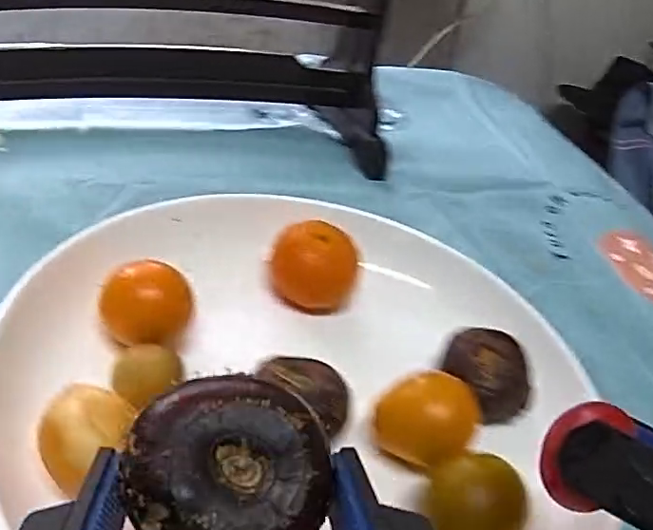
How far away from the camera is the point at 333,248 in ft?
0.916

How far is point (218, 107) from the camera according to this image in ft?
1.590

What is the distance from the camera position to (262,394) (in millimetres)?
113

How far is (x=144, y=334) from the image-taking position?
22.2 centimetres

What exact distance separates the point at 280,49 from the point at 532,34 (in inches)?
23.43

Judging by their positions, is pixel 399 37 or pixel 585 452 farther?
pixel 399 37

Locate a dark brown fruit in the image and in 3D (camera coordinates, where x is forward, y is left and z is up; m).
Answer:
(226, 477), at (0.103, 0.018, -0.039)

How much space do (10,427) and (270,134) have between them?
1.073 feet

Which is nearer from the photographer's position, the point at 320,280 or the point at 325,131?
the point at 320,280

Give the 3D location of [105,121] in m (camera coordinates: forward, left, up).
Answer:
(0.418, 0.166, 0.114)

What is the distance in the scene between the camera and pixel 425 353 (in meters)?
0.283

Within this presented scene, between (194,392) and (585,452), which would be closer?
(194,392)

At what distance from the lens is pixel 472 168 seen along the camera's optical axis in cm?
48.4

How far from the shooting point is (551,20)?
121.4 cm

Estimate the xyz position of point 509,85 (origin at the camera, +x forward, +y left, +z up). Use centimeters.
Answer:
(126.6, -43.3, 41.3)

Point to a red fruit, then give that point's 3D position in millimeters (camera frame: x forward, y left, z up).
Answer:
(554, 466), at (137, -61, -50)

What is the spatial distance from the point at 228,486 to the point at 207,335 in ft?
0.524

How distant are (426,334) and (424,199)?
6.24 inches

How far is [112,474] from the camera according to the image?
101 millimetres

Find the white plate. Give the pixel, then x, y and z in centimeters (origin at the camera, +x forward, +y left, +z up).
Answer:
[33, 317], at (20.8, 11.4, -2.0)
